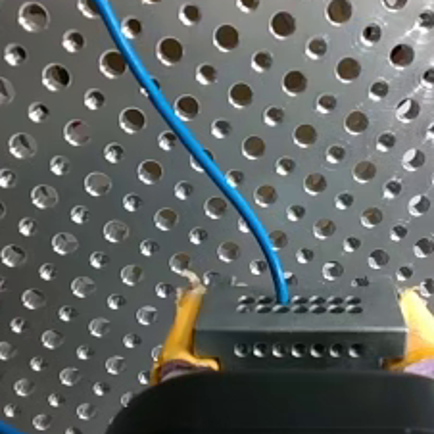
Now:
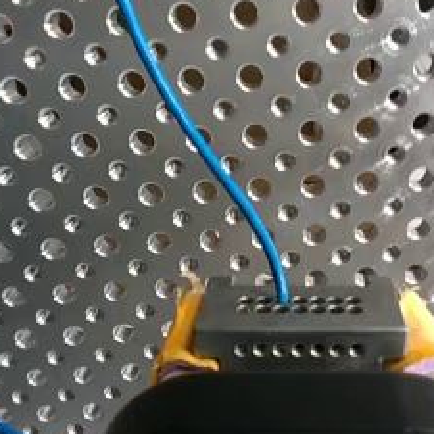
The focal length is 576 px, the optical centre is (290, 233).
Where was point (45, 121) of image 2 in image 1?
[34, 117]
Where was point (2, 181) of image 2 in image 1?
[2, 186]
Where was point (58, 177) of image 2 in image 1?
[57, 171]
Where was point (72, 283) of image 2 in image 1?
[87, 273]
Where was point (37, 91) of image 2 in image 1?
[23, 88]
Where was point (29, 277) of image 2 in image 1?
[45, 275]
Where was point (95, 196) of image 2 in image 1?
[95, 184]
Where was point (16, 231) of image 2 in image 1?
[24, 231]
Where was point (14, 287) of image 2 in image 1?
[32, 287]
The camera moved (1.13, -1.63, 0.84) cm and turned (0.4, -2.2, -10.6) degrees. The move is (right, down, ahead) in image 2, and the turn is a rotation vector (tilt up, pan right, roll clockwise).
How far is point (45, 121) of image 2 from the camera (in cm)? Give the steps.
In image 1: (34, 117)
Lens distortion: small
With the camera's turn undone = (34, 117) rotated by (-0.4, 2.2, 10.6) degrees = (85, 81)
Shift in x = 85 - 45 = 40 px
Pixels from centre = 85 - 290 = -205 px
Depth = (focal length * move right - pixels from centre * move ahead) / shift = (576 * 1.13 - (-205) * 0.84) / 40 = (650.88 - (-172.2)) / 40 = 823.08 / 40 = 20.6 cm
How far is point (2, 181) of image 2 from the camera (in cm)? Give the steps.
In image 1: (2, 186)
Lens distortion: small
With the camera's turn undone = (2, 186) rotated by (-0.4, 2.2, 10.6) degrees = (42, 142)
Shift in x = 42 - 2 = 40 px
Pixels from centre = 42 - 290 = -248 px
Depth = (focal length * move right - pixels from centre * move ahead) / shift = (576 * 1.13 - (-248) * 0.84) / 40 = (650.88 - (-208.32)) / 40 = 859.2 / 40 = 21.5 cm
